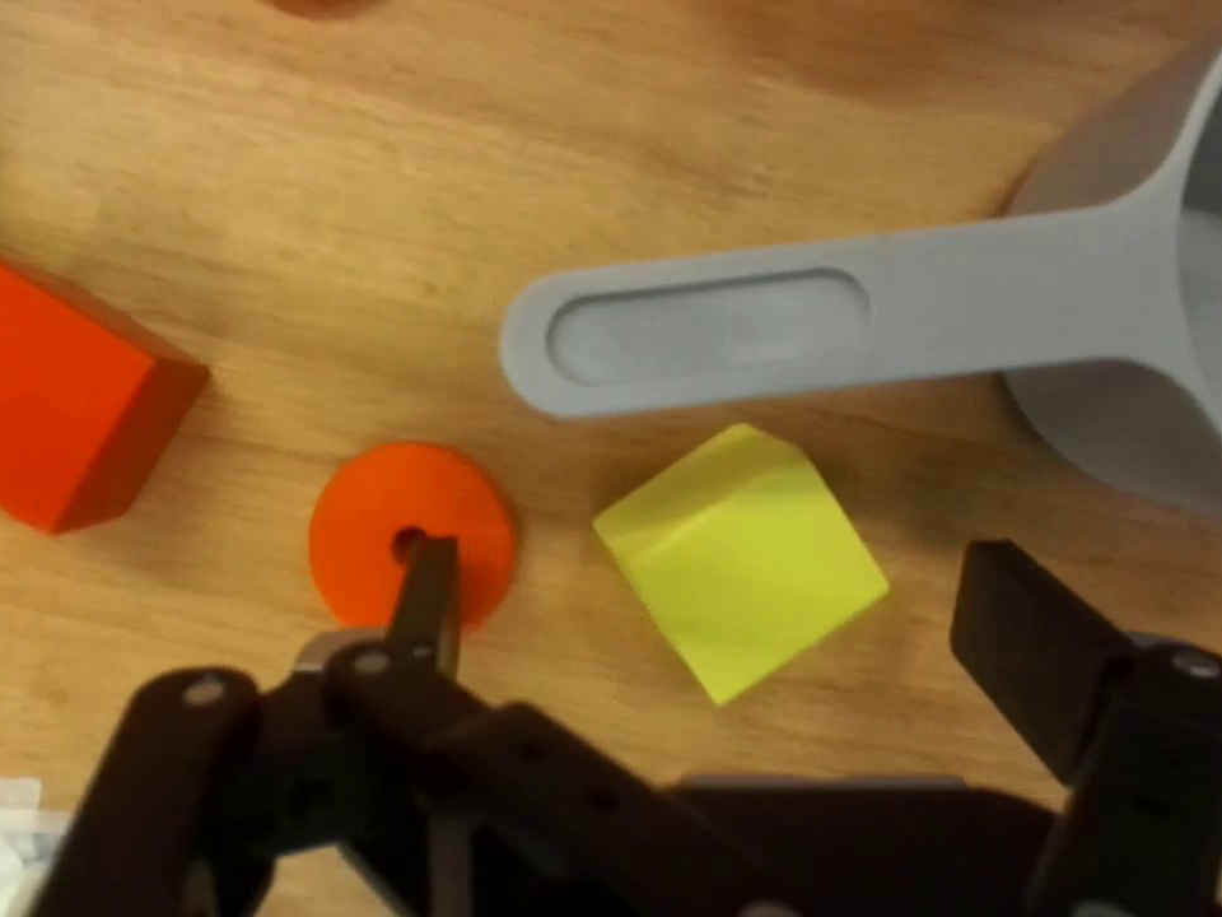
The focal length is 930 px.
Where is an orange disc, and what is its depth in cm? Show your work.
Location: (363, 525)
Edges: (308, 531), (517, 540)
Apparent span = √((517 - 308)² + (540 - 531)²) = 209 px
Real span ≈ 3.6 cm
Distance = focal length × real span / apparent span = 930 × 3.6 / 209 = 16.0 cm
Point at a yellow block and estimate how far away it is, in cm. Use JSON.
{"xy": [759, 568], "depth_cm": 14.8}
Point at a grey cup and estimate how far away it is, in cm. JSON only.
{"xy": [1109, 434], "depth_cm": 14.8}
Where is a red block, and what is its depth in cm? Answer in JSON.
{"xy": [19, 394], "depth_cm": 14.0}
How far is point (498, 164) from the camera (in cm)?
17.1
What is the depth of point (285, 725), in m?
0.11
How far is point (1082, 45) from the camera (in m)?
0.18
